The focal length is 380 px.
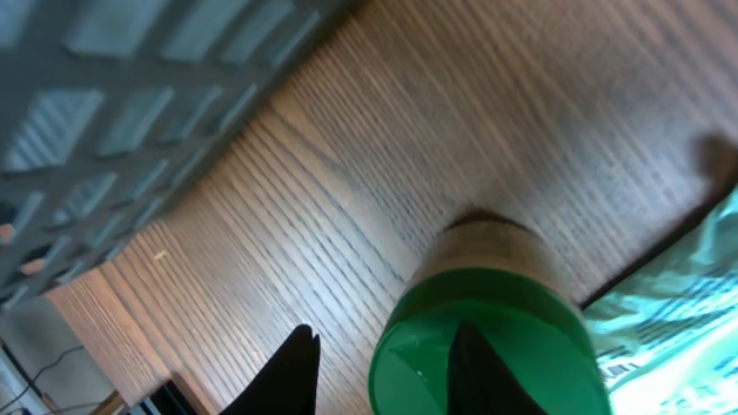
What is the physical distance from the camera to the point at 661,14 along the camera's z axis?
0.141 meters

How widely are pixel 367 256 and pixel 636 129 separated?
0.431 feet

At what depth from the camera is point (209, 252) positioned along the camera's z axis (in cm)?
23.8

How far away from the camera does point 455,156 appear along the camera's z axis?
0.175 metres

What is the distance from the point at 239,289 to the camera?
9.33 inches

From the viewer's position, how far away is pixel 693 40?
13.9cm

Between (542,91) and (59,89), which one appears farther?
(542,91)

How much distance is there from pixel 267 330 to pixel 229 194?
8.7cm

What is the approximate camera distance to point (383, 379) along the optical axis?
0.373 feet

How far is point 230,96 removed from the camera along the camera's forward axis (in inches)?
5.55

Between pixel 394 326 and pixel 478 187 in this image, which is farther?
pixel 478 187

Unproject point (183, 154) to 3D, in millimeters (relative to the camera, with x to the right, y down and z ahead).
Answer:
(-75, -21, 153)

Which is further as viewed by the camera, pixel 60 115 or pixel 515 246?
pixel 515 246

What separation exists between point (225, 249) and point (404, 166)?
0.409ft

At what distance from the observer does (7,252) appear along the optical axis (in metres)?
0.113

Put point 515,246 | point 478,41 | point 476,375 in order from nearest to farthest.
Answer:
point 476,375, point 515,246, point 478,41

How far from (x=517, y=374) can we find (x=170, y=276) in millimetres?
230

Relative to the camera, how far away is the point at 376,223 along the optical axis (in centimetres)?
19.5

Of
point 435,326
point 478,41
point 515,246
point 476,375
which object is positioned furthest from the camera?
point 478,41

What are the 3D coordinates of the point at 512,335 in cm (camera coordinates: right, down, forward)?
(3.8, 3.4, 10.0)

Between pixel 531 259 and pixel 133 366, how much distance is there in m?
0.300

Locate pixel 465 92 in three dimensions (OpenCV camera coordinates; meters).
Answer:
(0.043, -0.051, 0.168)

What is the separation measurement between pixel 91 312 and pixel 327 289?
8.18 inches
